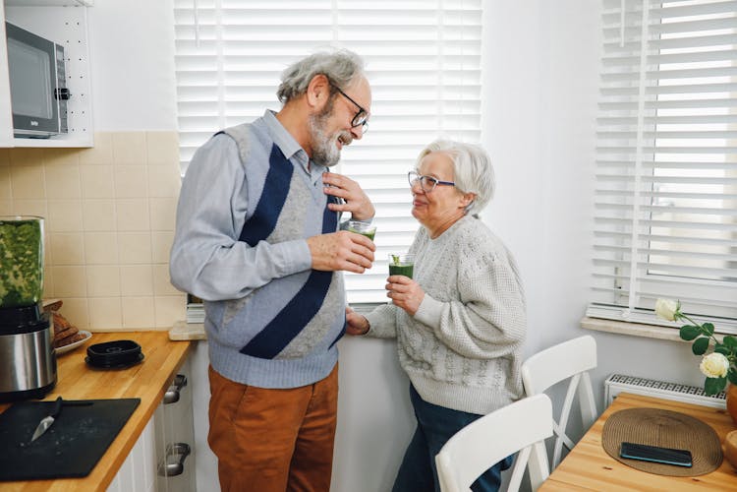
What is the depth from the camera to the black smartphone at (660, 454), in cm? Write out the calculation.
Edge pixels: (619, 449), (692, 459)
True size parallel to the image plane ≈ 19.0 cm
Size in the image = √((692 − 619)² + (459 − 449)²) = 74 px
Focal length ≈ 630 px
Distance from the camera = focal length × true size / size in the image = 630 × 19.0 / 74 = 161.8 cm
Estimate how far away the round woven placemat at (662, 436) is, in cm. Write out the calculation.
Edge pixels: (601, 433), (723, 453)
True size parallel to the image plane ≈ 34.4 cm
Size in the image = √((723 − 601)² + (453 − 433)²) = 124 px
Distance from the camera = focal length × true size / size in the image = 630 × 34.4 / 124 = 174.8 cm
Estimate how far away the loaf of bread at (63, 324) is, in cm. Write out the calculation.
Edge pixels: (54, 300), (68, 344)
True size parallel to the image plane ≈ 15.1 cm
Size in the image = √((68 − 54)² + (344 − 300)²) = 46 px
Distance from the camera = focal length × true size / size in the image = 630 × 15.1 / 46 = 206.8 cm
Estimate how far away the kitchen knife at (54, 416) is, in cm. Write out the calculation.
Edge pixels: (30, 441), (91, 400)
True size parallel to the image plane ≈ 17.1 cm
Size in the image = √((91 − 30)² + (441 − 400)²) = 73 px
Distance from the camera = focal length × true size / size in the image = 630 × 17.1 / 73 = 147.6 cm
